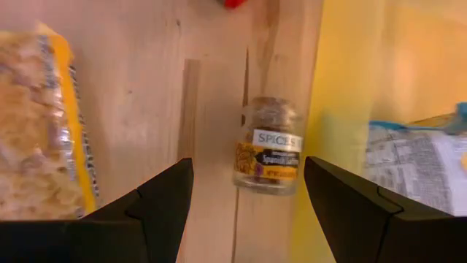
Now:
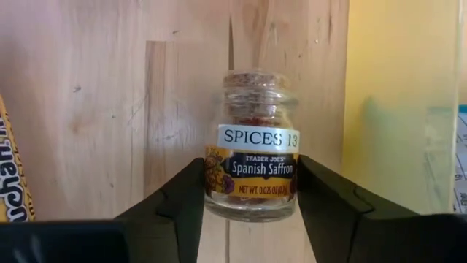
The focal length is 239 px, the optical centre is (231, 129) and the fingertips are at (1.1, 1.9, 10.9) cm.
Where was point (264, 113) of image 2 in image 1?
[283, 124]
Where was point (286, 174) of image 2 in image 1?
[295, 164]
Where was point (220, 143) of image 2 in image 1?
[255, 142]
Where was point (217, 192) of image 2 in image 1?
[249, 174]
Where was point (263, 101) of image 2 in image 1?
[283, 116]
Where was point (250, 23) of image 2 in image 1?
[261, 52]
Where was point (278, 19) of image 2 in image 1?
[281, 53]
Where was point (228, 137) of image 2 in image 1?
[261, 139]
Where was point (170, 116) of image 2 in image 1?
[200, 115]
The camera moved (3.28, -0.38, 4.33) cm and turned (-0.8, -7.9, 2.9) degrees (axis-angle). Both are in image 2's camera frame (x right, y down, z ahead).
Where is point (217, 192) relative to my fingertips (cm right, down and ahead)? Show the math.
In image 1: (249, 174)
Lens distortion: small
Corrected for the turn = (249, 174) rotated by (0.8, 7.9, -2.9) degrees = (285, 170)
Shift in x = 285 − 217 = 68 px
Pixels from centre = 285 − 231 = 54 px
Depth = (focal length × move right − pixels from centre × move ahead) / shift = (239 × 3.28 − 54 × 4.33) / 68 = (783.92 − 233.82) / 68 = 550.1 / 68 = 8.1 cm
Right of the camera = (x − centre x) × depth / focal length = (217 − 231) × 8.1 / 239 = -0.5 cm
Down from the camera = (y − centre y) × depth / focal length = (192 − 129) × 8.1 / 239 = 2.1 cm
From the fingertips = (right, down, depth) − fingertips = (-0.5, 2.1, 8.1) − (1.1, 1.9, 10.9) = (-1.6, 0.2, -2.8) cm
Between the fingers? maybe
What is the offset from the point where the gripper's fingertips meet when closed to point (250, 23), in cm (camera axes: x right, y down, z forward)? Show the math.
In image 1: (261, 52)
Lens distortion: small
Corrected for the turn = (261, 52) rotated by (0.8, 7.9, -2.9) degrees = (291, 44)
Shift in x = 291 − 250 = 41 px
Pixels from centre = 291 − 231 = 60 px
Depth = (focal length × move right − pixels from centre × move ahead) / shift = (239 × 3.28 − 60 × 4.33) / 41 = (783.92 − 259.8) / 41 = 524.12 / 41 = 12.8 cm
Right of the camera = (x − centre x) × depth / focal length = (250 − 231) × 12.8 / 239 = 1.0 cm
Down from the camera = (y − centre y) × depth / focal length = (23 − 129) × 12.8 / 239 = -5.7 cm
From the fingertips = (right, down, depth) − fingertips = (1.0, -5.7, 12.8) − (1.1, 1.9, 10.9) = (-0.1, -7.6, 1.9) cm
Between the fingers? no
